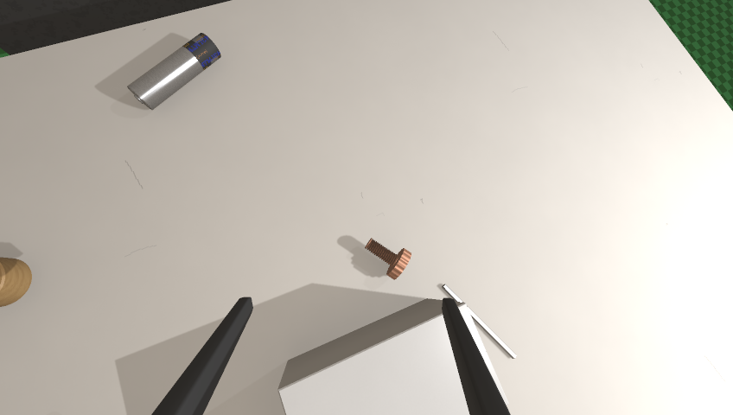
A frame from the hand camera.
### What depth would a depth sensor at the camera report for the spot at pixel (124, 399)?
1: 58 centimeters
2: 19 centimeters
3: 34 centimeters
2

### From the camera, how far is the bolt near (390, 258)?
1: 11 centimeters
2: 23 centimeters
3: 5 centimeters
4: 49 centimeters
2

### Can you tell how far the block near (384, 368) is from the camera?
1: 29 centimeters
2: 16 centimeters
2

